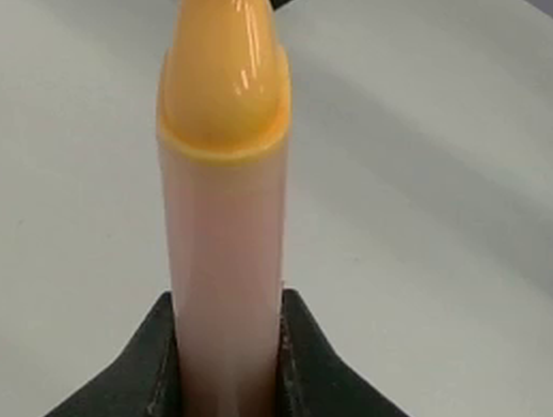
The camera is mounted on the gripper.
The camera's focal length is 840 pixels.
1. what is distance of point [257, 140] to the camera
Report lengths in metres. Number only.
0.086
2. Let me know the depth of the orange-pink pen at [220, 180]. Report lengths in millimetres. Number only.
88
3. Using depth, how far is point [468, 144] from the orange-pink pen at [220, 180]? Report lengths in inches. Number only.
19.4
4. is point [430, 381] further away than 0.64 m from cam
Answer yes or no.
no
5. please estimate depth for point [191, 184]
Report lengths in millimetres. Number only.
89
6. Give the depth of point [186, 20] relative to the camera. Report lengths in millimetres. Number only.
82
